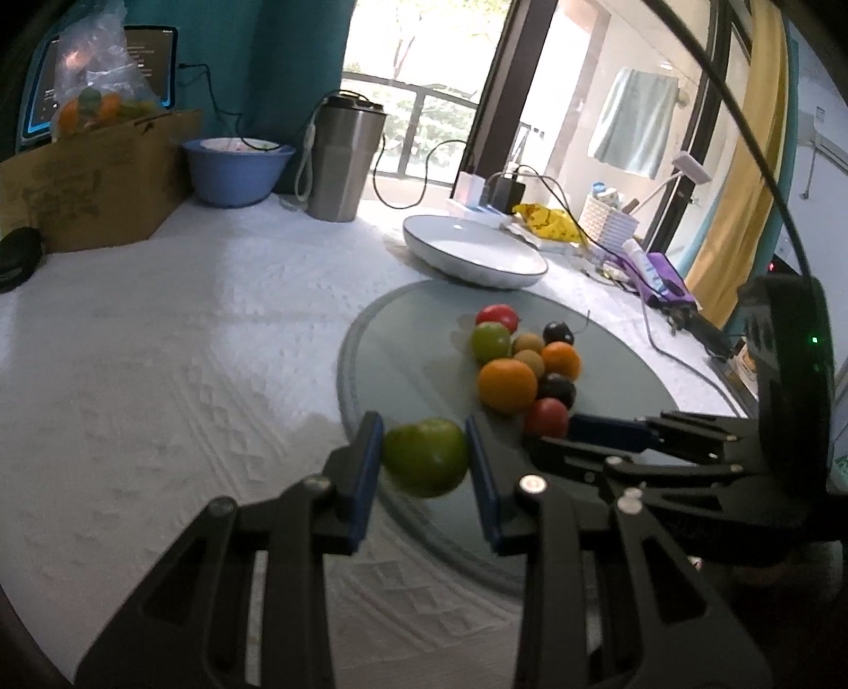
I'm about to grab the orange at (508, 386). How wide is it? Answer in millimeters.
35 millimetres wide.
Which is nearer in depth, the white plate at (510, 257) or the orange at (508, 386)?
That's the orange.
Out of the red fruit at (498, 312) and the green fruit at (425, 458), which is closer in?
The green fruit is the nearer one.
